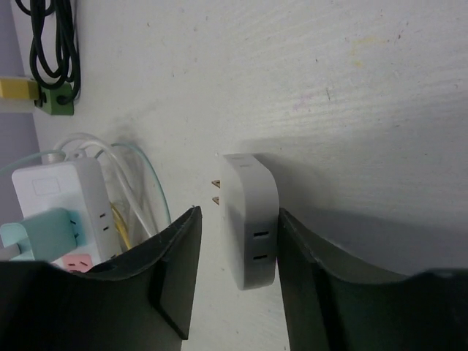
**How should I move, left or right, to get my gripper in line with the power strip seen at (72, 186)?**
left

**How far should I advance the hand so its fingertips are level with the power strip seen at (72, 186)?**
7.2 centimeters

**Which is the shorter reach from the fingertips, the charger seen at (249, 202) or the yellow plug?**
the charger

